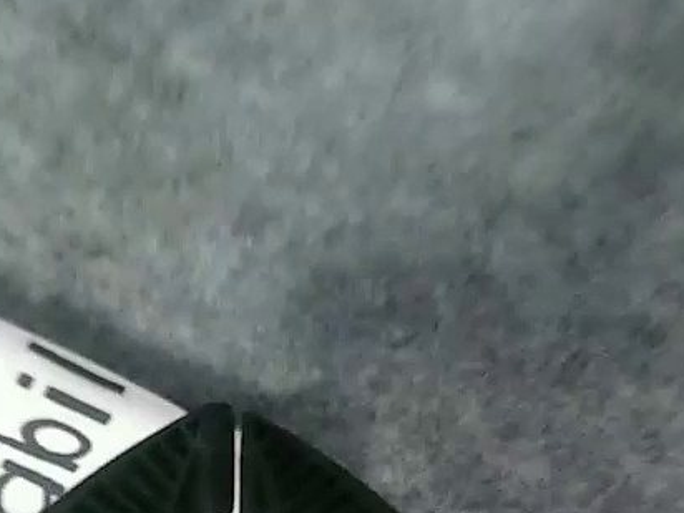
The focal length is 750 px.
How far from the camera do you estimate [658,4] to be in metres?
0.142

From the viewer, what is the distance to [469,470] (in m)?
0.159

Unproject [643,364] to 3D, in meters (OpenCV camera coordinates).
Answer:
(0.062, 0.022, 0.159)

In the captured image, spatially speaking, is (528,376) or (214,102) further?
(528,376)

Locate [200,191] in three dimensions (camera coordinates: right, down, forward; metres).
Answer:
(-0.026, -0.012, 0.138)

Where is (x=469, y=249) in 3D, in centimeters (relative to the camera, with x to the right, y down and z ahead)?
(2.4, -0.1, 14.8)

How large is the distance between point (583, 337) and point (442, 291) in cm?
3.1

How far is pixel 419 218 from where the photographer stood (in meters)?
0.145

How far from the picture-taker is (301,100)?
13.6 centimetres

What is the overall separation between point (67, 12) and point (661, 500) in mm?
156

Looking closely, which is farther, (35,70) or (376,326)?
(376,326)

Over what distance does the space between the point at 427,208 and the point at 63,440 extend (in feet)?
0.273

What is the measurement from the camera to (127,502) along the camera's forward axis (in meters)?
0.101

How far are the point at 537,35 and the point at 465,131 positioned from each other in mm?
20

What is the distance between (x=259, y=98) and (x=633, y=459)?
0.358 ft

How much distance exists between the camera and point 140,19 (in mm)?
129

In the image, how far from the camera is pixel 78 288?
138 mm

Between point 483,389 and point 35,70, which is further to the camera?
point 483,389

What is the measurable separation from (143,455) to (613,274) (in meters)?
0.097

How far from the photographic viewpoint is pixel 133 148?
5.27 inches

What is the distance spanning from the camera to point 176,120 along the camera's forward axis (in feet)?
0.439
